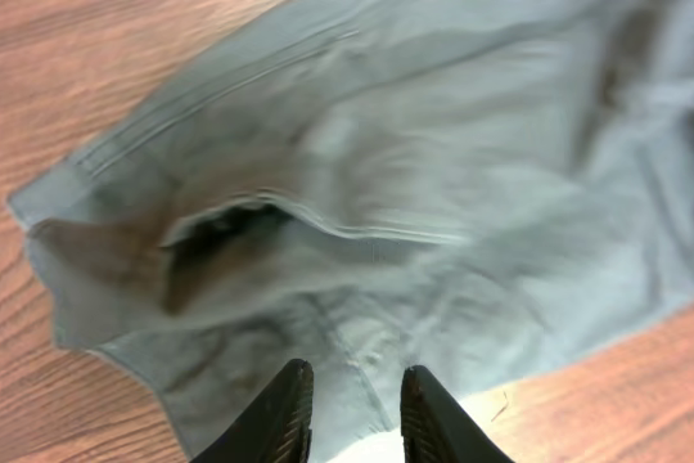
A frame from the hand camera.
Input: In the wrist view, how should the gripper be shifted to sit in line with the grey fabric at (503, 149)? Measure in inches. Roughly is fine. Leave out the unit. Count right and up as positive.
Output: [+3, +0]
Input: How far should the end effector advance along its axis to be level with the grey fabric? Measure in inches. Roughly is fine. Leave out the unit.
Output: 7
